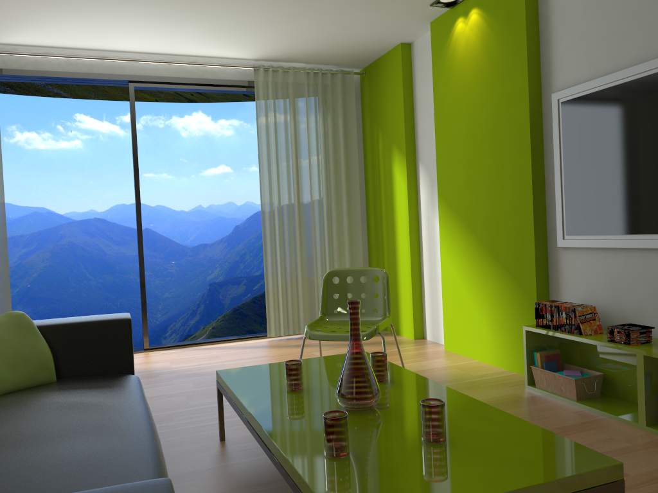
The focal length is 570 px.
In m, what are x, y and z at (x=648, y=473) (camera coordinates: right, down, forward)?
(1.25, 0.89, 2.23)

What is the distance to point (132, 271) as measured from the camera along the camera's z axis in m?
10.9

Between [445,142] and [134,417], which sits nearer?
[134,417]

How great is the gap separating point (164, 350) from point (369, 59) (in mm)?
3334

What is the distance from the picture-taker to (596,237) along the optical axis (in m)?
3.21

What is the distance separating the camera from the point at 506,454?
5.33ft

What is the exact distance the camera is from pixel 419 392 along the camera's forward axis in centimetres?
227

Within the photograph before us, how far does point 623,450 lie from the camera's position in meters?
2.45

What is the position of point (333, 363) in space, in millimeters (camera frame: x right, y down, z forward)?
(24, 584, 2836)

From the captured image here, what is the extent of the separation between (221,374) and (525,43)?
269cm

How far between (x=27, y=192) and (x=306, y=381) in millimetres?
9377

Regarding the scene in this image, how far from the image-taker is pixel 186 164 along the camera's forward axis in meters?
11.3

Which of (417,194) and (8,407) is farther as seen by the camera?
(417,194)

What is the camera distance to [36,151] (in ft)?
33.5

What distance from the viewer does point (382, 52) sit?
5.27m

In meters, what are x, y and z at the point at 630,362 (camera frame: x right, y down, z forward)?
(1.60, 0.62, 3.03)

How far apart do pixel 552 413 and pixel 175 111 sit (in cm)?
987

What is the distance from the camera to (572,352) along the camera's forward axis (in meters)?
3.41

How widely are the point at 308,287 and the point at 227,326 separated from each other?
249 inches

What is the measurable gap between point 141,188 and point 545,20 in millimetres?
8989

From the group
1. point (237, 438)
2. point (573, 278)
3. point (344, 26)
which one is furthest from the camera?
point (344, 26)

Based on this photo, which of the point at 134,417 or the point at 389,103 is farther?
the point at 389,103

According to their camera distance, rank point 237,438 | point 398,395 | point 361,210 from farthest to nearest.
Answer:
point 361,210, point 237,438, point 398,395
